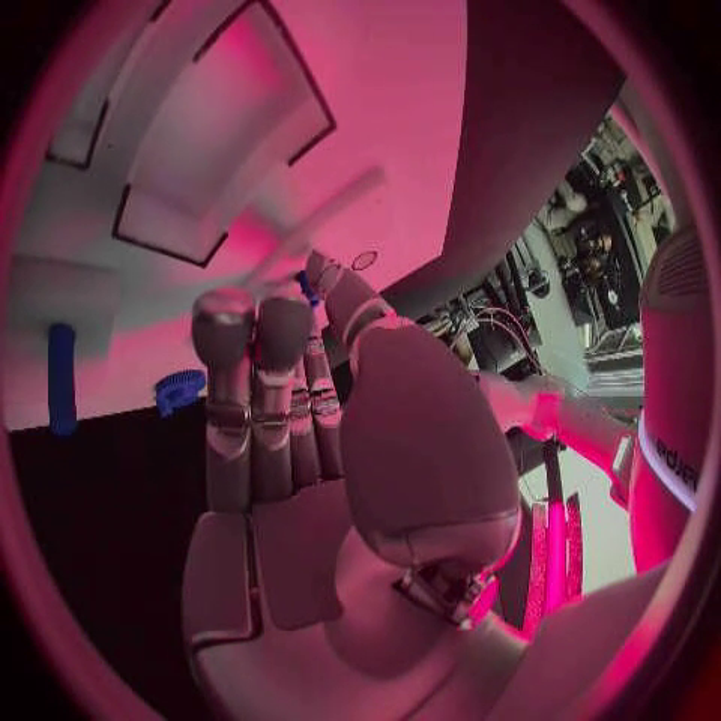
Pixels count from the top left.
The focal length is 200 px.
(1) What is the distance between the camera and point (494, 238)? Reply in plain English.
Solution: The camera is 25.9 centimeters from point (494, 238).
(2) What is the distance between the camera and point (439, 248)? Reply in plain English.
Solution: The camera is 21.5 centimeters from point (439, 248).
(3) What is the distance between the camera and point (502, 346)? Reply in plain English.
Solution: The camera is 119.9 centimeters from point (502, 346).
